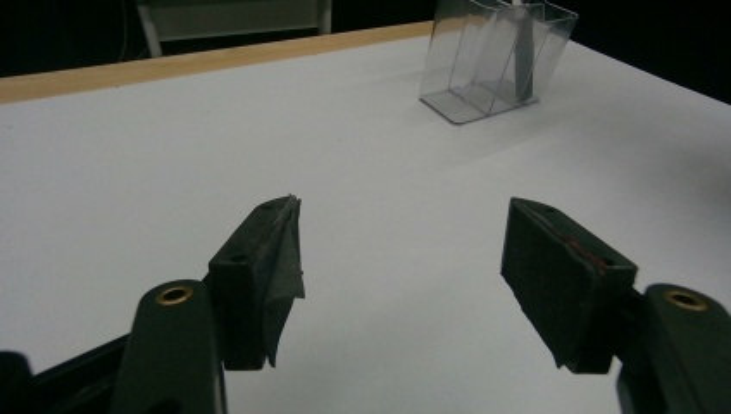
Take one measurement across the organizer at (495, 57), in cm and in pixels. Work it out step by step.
Real size ≈ 13.0 cm
Opposite edges: (424, 62), (556, 62)
Apparent size = 556 - 424 = 132 px
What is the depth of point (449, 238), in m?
0.242
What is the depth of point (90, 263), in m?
0.200
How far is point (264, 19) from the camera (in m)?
1.634
